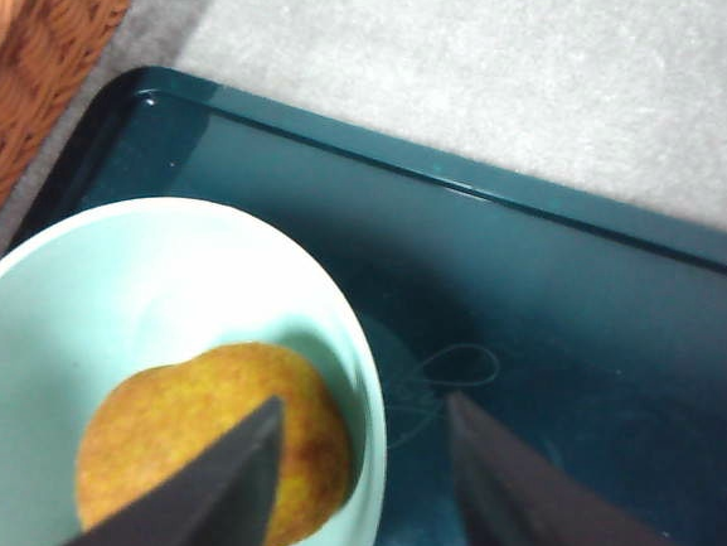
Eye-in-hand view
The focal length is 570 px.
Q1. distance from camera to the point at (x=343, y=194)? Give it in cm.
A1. approximately 19.8 cm

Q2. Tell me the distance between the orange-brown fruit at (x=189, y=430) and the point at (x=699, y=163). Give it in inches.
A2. approximately 6.7 in

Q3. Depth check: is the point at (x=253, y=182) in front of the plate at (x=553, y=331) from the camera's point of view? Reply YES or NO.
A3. NO

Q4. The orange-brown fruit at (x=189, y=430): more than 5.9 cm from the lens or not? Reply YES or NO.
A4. YES

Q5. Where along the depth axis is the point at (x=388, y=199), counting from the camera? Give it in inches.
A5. approximately 7.6 in

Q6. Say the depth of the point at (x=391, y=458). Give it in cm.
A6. approximately 17.0 cm

